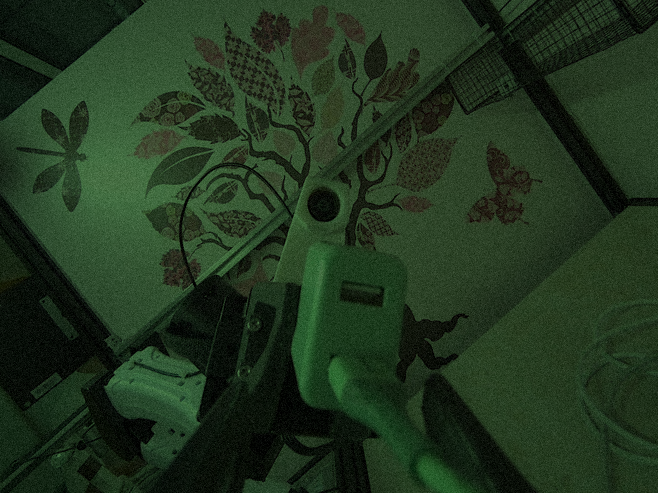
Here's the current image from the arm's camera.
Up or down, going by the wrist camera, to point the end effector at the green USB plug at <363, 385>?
up

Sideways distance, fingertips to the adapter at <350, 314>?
right: 0.005 metres

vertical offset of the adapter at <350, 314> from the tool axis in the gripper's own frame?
up: 0.026 metres

